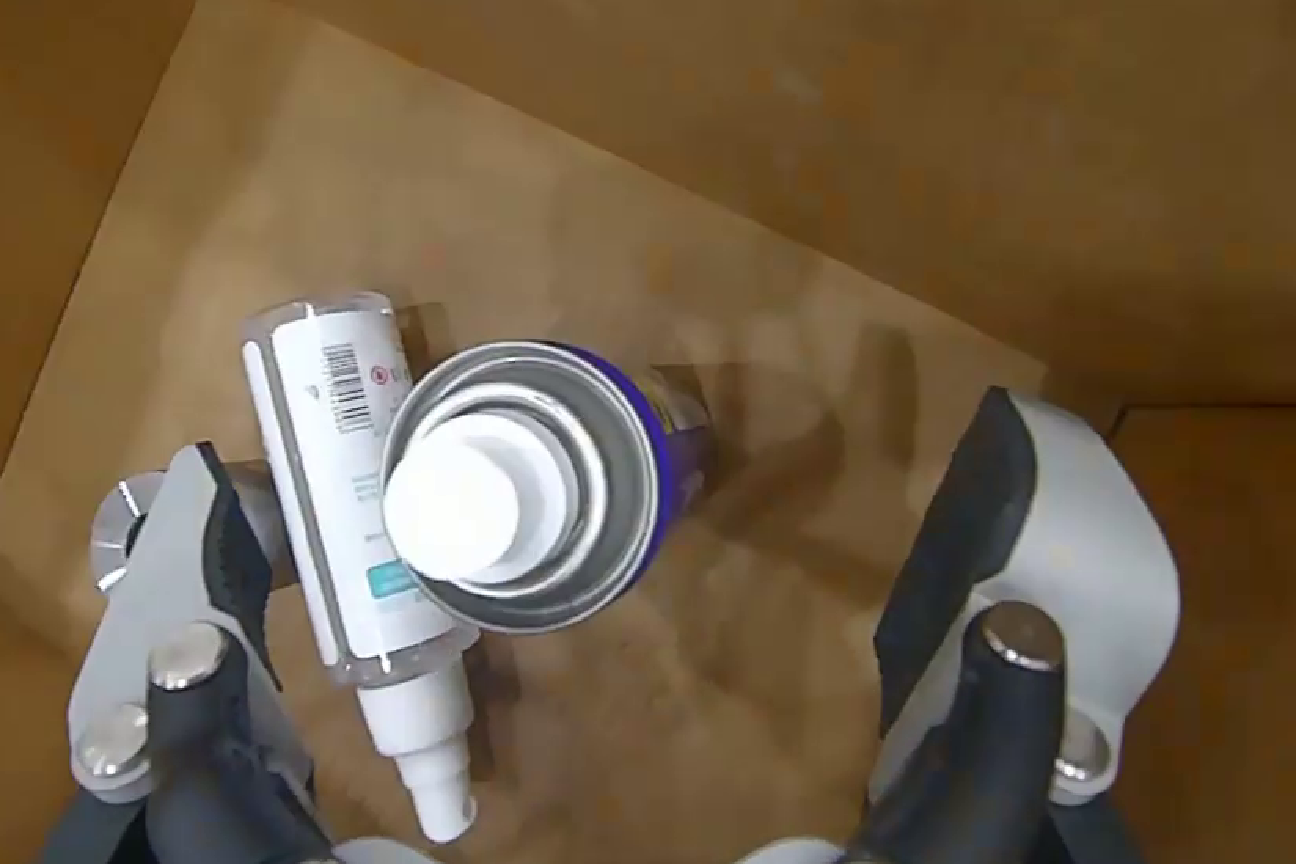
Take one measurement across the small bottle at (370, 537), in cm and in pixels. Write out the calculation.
True size: about 14.0 cm
Endpoints: (310, 302), (447, 837)
Apparent size = sqrt((447 - 310)^2 + (837 - 302)^2) = 552 px
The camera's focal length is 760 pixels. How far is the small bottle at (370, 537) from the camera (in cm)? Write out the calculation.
Distance = focal length * true size / apparent size = 760 * 14.0 / 552 = 19.3 cm
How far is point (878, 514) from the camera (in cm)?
19.3
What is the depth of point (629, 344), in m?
0.208
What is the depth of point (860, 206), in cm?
14.7
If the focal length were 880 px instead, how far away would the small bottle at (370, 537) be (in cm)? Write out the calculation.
Distance = focal length * true size / apparent size = 880 * 14.0 / 552 = 22.3 cm
